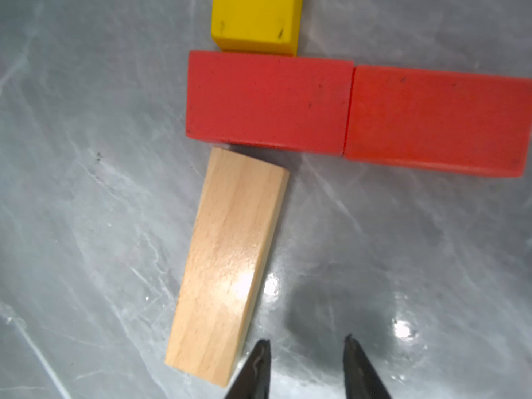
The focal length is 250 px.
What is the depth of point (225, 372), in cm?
10.1
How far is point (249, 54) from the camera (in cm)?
8.7
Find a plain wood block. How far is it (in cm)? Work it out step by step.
Position in the image: (230, 261)
Endpoints: (201, 378), (251, 157)
Size in pixels = √((251 − 201)² + (378 − 157)²) = 227 px
Actual size ≈ 8.8 cm
Distance = focal length × actual size / size in pixels = 250 × 8.8 / 227 = 9.7 cm
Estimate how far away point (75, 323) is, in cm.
12.4
